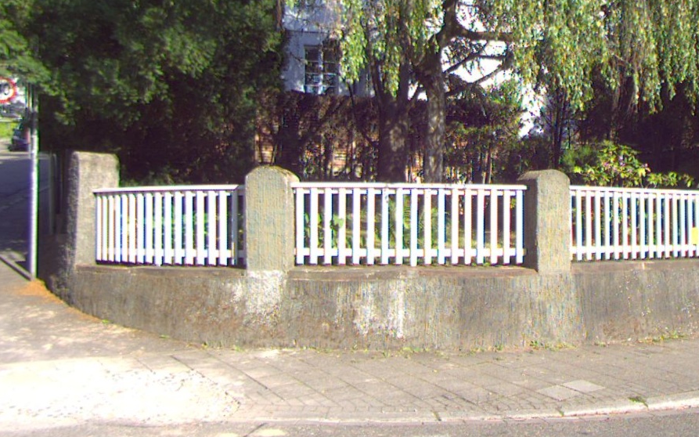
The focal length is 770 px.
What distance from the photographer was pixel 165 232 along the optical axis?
900 centimetres

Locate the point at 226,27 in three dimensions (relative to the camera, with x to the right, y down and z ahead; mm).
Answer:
(-1853, -2820, 12186)

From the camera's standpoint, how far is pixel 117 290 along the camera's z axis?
28.1 ft

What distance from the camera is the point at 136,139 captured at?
15406 millimetres

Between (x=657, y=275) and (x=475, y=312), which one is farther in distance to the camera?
(x=657, y=275)

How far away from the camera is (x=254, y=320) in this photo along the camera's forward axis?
7864mm

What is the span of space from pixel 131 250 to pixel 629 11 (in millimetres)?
5822

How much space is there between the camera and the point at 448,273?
778cm

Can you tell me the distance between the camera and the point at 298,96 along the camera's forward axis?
65.0 feet

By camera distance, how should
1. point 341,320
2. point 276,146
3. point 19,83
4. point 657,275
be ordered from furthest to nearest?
point 276,146 > point 19,83 > point 657,275 > point 341,320

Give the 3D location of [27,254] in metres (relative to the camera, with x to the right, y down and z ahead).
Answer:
(-4.19, 0.45, 10.95)

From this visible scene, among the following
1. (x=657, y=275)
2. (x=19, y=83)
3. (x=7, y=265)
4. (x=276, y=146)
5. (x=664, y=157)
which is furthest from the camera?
(x=276, y=146)

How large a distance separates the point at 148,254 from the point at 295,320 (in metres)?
1.99

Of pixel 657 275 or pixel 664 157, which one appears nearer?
pixel 657 275

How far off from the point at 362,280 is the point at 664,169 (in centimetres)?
711

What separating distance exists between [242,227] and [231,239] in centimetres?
51

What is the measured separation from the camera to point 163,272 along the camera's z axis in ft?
27.2

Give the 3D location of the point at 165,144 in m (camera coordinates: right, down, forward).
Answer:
(-3.76, -1.49, 16.77)

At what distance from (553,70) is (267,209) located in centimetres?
318

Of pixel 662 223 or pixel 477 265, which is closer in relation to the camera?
pixel 477 265

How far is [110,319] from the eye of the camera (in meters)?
8.48

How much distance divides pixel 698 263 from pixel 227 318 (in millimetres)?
5588

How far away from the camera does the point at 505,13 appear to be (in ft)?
24.1
